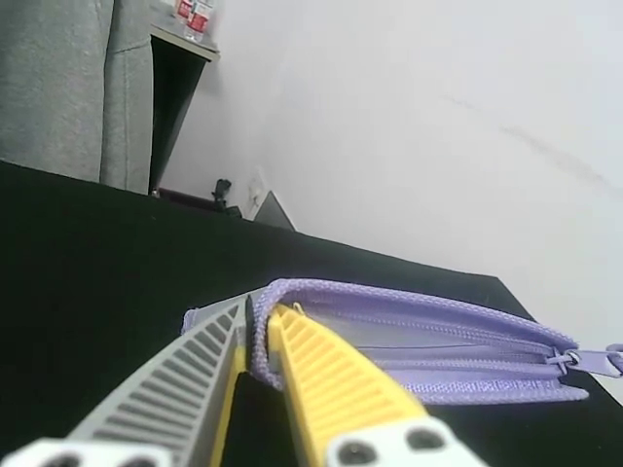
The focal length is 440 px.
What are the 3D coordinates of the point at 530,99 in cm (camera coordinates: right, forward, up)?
(37.5, 72.4, 20.7)

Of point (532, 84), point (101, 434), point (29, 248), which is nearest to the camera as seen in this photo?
point (101, 434)

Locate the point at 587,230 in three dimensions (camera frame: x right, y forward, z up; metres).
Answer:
(0.407, 0.628, -0.005)

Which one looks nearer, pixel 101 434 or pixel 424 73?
pixel 101 434

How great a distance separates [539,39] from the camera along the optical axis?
2.368 feet

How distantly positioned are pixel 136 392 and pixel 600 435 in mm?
596

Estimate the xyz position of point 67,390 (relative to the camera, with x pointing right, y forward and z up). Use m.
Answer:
(-0.136, 0.259, -0.096)

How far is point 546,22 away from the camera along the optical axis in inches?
28.01

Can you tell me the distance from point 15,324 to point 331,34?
1243mm

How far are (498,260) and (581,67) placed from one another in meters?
0.317

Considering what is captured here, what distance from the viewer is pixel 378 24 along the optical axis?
1.116 metres

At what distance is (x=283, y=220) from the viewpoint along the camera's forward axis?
1468 millimetres

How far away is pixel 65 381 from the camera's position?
0.263 m

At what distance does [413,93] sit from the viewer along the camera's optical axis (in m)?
0.974

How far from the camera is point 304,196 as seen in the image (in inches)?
52.99

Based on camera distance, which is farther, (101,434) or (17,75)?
(17,75)

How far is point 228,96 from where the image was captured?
5.798 ft

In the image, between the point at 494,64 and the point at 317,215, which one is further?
the point at 317,215

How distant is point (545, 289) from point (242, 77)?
4.533ft

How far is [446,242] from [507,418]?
0.437 meters

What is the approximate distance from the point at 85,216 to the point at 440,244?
655 millimetres

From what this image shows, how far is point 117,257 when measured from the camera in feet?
1.218

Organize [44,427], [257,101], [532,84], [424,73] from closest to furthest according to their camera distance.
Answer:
[44,427]
[532,84]
[424,73]
[257,101]
